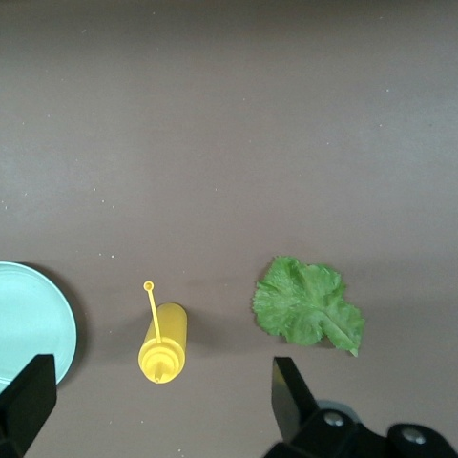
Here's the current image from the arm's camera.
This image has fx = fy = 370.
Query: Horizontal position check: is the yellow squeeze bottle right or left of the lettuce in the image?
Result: left
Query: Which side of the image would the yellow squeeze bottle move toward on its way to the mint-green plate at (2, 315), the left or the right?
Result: left
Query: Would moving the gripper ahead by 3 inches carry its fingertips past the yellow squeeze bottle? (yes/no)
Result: no
